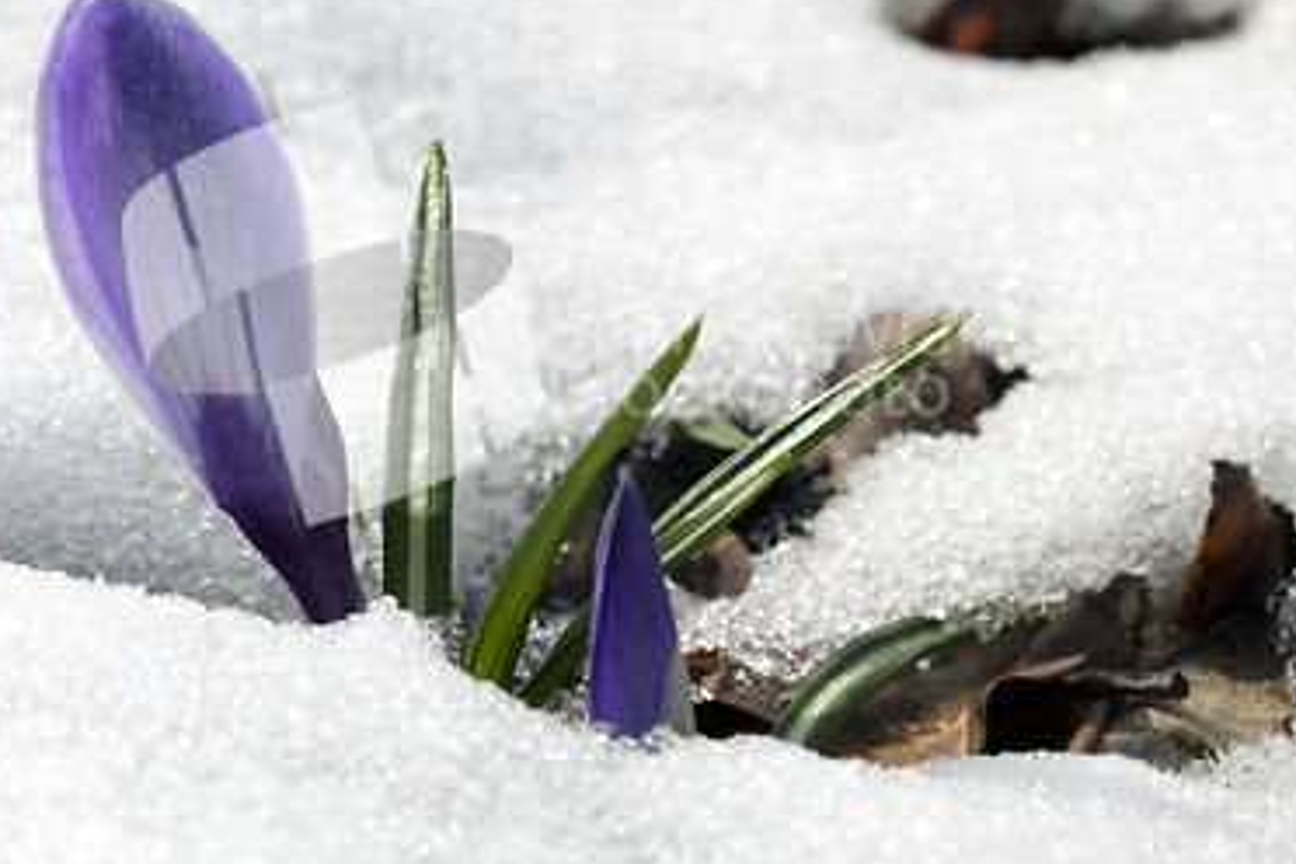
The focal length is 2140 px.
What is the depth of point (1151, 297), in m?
0.218
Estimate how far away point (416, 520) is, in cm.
17.5
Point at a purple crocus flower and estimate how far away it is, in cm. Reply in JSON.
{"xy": [193, 273], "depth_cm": 16.0}
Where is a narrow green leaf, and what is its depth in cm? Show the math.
Location: (423, 409)
Opposite edges: (416, 611), (433, 144)
Apparent size = sqrt((433 - 416)^2 + (611 - 144)^2) = 467 px
Real size: about 3.9 cm
Depth = focal length * real size / apparent size = 2140 * 3.9 / 467 = 17.9 cm
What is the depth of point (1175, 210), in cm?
23.4
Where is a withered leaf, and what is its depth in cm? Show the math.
Location: (1238, 552)
Opposite edges: (1207, 628), (1259, 489)
Apparent size = sqrt((1259 - 1207)^2 + (628 - 489)^2) = 148 px
Real size: about 1.3 cm
Depth = focal length * real size / apparent size = 2140 * 1.3 / 148 = 18.8 cm
